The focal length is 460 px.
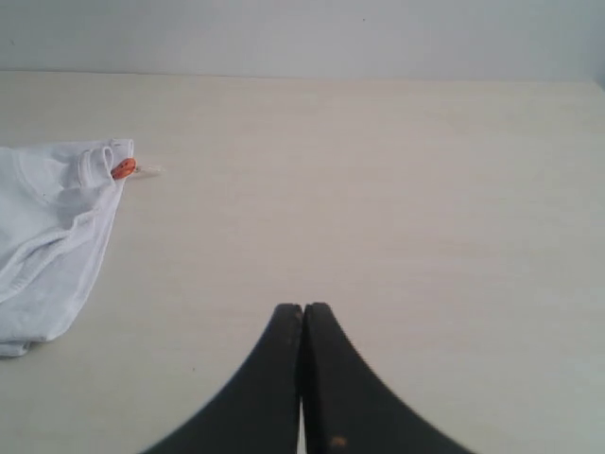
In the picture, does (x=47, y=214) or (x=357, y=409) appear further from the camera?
(x=47, y=214)

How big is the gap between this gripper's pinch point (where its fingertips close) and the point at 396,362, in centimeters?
20.6

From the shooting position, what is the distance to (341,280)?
0.358 m

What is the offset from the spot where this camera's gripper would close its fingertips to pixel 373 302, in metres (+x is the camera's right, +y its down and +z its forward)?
(0.052, 0.035, 0.223)

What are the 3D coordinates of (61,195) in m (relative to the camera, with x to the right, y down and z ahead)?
(-0.214, -0.013, 0.421)

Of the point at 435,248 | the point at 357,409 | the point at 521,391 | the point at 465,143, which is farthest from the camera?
the point at 465,143

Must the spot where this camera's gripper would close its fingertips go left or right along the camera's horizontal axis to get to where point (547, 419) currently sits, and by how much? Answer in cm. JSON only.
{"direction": "right", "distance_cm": 14.6}

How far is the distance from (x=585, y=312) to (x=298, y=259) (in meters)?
0.217

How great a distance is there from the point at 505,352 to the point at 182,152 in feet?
1.142

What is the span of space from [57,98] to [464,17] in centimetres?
50.9

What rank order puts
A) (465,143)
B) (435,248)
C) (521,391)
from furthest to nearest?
(465,143) → (435,248) → (521,391)

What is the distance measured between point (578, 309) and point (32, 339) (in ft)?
1.255

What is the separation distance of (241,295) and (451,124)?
13.96 inches

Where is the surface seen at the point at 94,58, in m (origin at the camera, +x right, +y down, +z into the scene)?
(-0.272, -0.199, 0.618)

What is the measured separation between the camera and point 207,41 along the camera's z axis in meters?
0.603

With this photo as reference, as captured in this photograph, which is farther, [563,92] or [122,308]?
[563,92]

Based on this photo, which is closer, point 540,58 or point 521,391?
point 521,391

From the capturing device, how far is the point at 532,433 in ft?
0.899

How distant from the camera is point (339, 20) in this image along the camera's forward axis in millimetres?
587

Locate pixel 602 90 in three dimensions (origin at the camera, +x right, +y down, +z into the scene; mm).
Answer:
(420, -166, 655)

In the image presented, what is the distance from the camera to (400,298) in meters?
0.348

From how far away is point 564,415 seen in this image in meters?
0.284

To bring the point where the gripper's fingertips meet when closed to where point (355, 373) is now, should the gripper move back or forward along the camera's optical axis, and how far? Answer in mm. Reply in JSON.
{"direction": "back", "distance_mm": 36}

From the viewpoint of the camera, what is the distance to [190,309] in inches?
12.98

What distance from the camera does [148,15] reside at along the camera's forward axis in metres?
0.579

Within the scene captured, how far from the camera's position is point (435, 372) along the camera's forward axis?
0.302 meters

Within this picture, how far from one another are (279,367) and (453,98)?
1.944 feet
